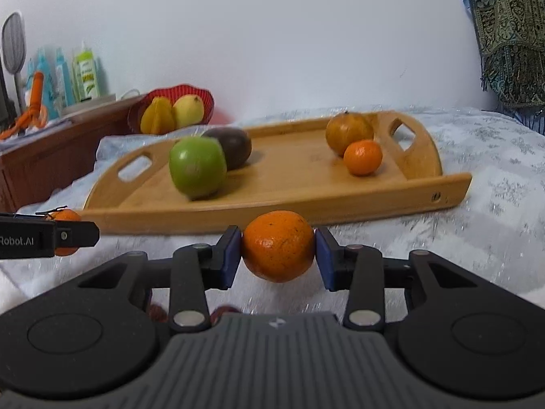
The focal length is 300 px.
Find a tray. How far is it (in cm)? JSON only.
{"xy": [292, 170], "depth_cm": 31.7}
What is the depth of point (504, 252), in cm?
15.0
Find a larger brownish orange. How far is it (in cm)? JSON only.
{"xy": [278, 241], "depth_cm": 12.2}
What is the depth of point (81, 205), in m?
0.354
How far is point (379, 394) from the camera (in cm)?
3.5
